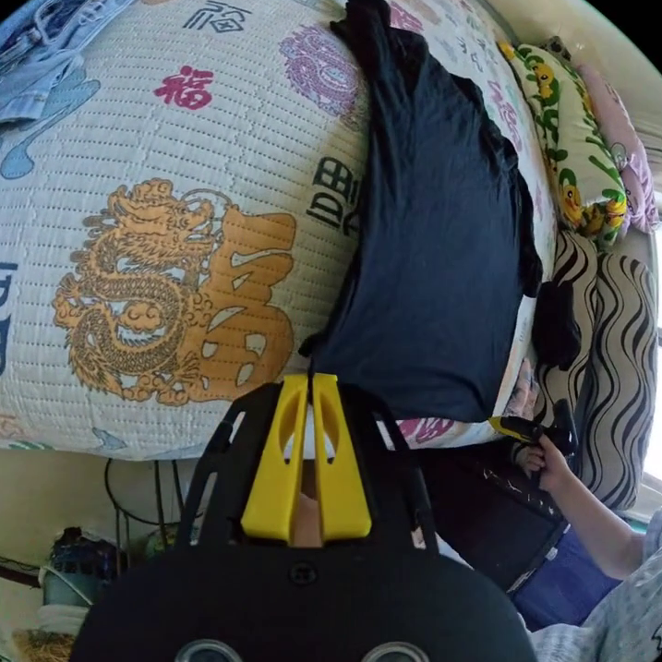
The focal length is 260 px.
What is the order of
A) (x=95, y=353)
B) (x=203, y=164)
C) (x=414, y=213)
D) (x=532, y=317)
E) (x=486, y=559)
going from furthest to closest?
(x=532, y=317) → (x=486, y=559) → (x=414, y=213) → (x=203, y=164) → (x=95, y=353)

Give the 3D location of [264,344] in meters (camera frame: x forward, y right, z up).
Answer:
(0.222, -0.058, -0.011)

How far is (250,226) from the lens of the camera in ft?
0.67

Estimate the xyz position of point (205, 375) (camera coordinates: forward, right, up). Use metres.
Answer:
(0.191, -0.101, -0.034)

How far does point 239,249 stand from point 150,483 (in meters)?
0.78

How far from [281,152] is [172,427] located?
10.13 inches

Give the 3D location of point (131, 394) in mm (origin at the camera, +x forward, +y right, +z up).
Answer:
(157, -152, -44)

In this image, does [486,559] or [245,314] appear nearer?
[245,314]

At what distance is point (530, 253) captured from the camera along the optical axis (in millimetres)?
493

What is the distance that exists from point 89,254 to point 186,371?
11.9cm

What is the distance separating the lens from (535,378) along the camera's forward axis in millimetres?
812

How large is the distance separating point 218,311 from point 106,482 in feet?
2.49

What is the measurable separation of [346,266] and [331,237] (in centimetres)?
3.2

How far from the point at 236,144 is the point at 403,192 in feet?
0.58

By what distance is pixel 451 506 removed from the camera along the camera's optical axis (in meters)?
0.67

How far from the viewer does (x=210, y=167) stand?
0.17m

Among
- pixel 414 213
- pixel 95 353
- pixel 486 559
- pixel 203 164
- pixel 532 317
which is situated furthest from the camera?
pixel 532 317

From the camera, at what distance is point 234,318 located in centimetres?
20.5

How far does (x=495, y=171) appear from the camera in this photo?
0.40 metres

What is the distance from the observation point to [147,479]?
557 millimetres

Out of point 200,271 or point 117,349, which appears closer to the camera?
point 117,349

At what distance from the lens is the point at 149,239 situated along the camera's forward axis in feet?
0.52

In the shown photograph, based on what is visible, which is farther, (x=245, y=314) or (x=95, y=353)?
(x=245, y=314)
